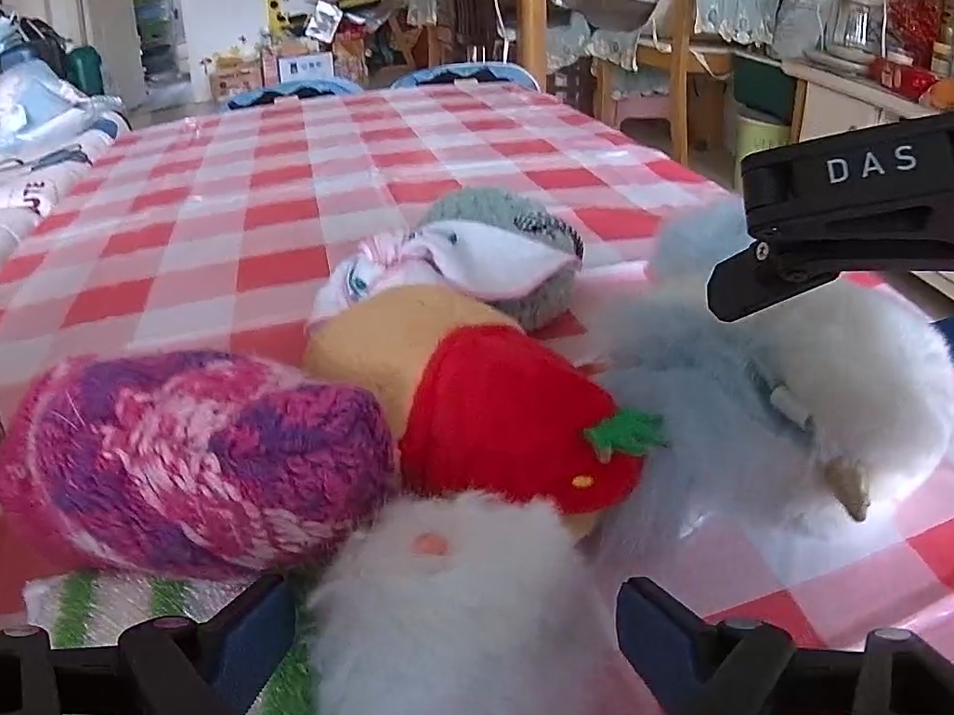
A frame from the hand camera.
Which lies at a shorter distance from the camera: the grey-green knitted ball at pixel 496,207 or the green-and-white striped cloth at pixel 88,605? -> The green-and-white striped cloth is closer.
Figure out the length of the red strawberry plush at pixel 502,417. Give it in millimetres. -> I'd guess 64 millimetres.
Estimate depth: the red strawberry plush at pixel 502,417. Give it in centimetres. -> It's 16.9 centimetres away.
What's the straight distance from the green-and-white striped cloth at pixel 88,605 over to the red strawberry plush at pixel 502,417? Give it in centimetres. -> About 13.0 centimetres apart.
